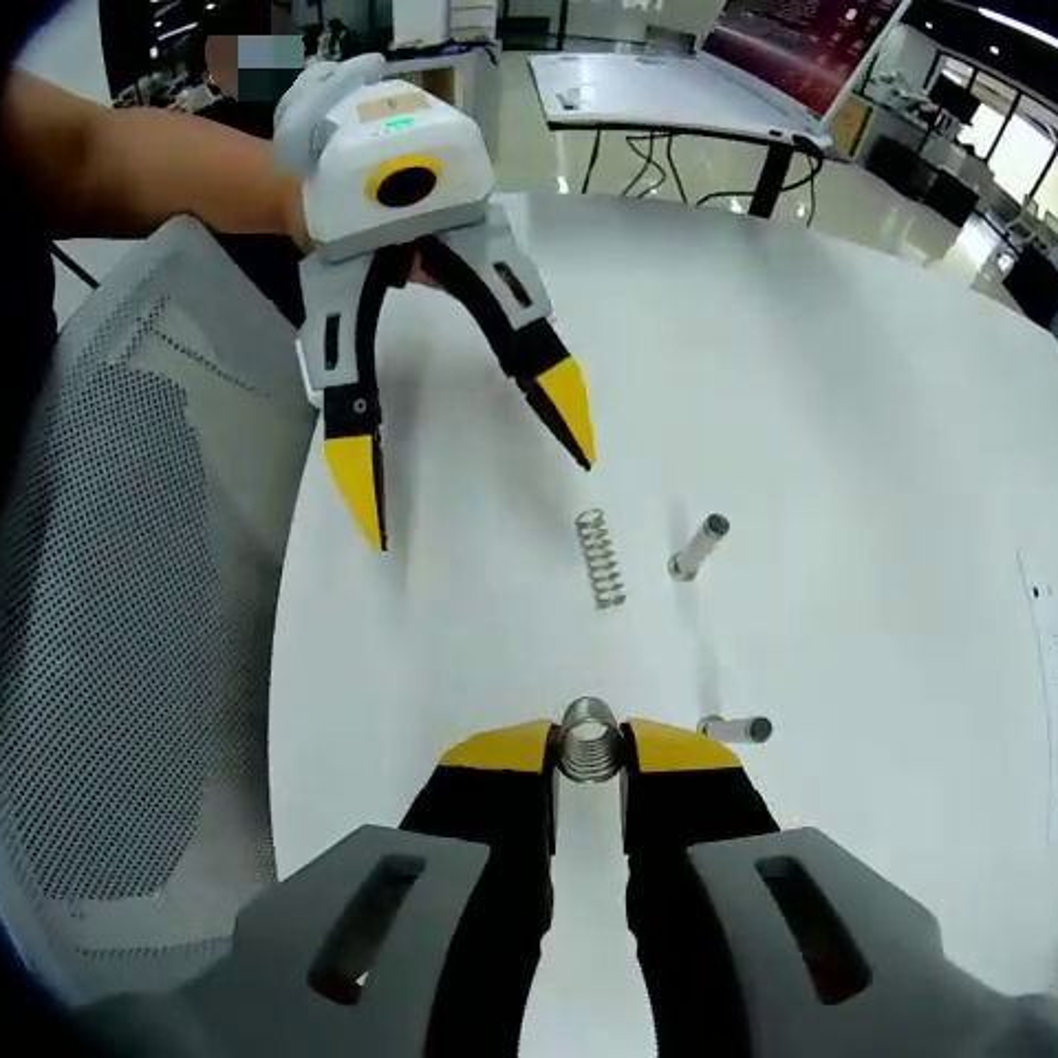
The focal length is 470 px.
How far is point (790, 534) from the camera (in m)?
0.266
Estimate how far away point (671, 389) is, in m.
0.309
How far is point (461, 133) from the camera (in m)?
0.120
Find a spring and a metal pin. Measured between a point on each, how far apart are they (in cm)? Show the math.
Spring: at (602, 563), depth ≈ 24.5 cm
Metal pin: at (684, 563), depth ≈ 23.6 cm
Difference across the image ≈ 4.2 cm
Depth difference = 24.5 - 23.6 = 0.9 cm
Distance = √(difference across the image² + depth difference²) = √(4.2² + 0.9²) = 4.3 cm
